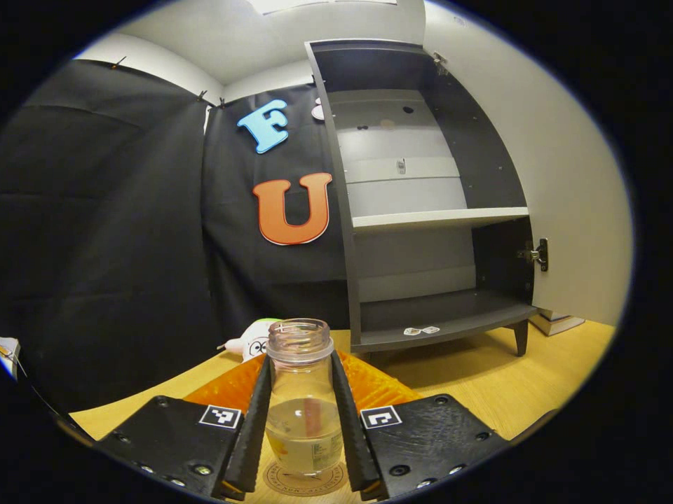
In camera coordinates, pixel (x=481, y=362) has a depth of 31.8 cm.
In camera coordinates, pixel (x=384, y=207) has a depth of 54.2 cm.
In camera coordinates, pixel (x=351, y=416) has a depth of 6.3 cm.
In camera coordinates, pixel (x=439, y=206) has a depth of 52.8 cm.
